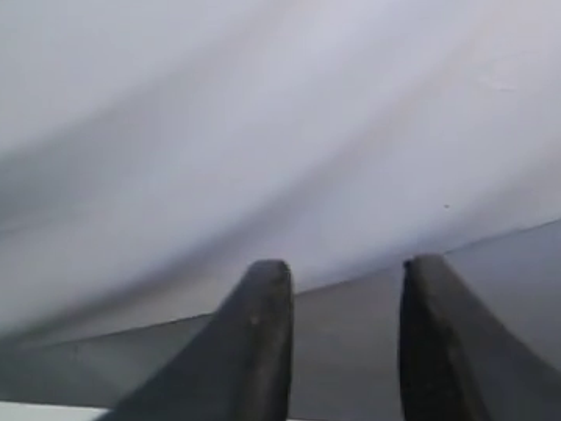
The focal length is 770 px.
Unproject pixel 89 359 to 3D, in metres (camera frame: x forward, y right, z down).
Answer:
(1.073, -0.251, 0.194)

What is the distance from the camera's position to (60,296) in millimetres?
998

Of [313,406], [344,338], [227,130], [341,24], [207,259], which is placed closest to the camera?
[341,24]

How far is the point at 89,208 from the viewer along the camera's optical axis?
36.02 inches

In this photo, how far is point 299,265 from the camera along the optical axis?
968mm

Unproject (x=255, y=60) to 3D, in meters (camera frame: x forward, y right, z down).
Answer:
(0.804, -0.027, -0.158)

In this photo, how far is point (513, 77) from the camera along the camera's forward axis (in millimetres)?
812

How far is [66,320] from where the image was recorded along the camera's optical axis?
102.3cm

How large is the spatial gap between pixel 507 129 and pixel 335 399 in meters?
0.492

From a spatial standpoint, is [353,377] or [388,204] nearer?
[388,204]

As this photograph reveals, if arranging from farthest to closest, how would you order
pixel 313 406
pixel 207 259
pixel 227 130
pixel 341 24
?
pixel 313 406 → pixel 207 259 → pixel 227 130 → pixel 341 24

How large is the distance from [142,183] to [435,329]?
820mm

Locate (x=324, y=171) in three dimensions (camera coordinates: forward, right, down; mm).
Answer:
(883, 50, -45)

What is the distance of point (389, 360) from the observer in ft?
3.548

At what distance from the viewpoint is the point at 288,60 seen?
80.4cm

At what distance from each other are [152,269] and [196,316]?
3.67 inches

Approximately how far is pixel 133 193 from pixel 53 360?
0.306m

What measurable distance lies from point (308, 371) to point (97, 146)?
0.442 meters

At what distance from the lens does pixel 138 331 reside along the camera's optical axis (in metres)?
1.035

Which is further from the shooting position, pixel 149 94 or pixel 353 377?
pixel 353 377

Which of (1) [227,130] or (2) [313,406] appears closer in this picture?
(1) [227,130]

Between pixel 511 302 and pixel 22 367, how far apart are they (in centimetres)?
65.4

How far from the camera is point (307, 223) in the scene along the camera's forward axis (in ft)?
3.042
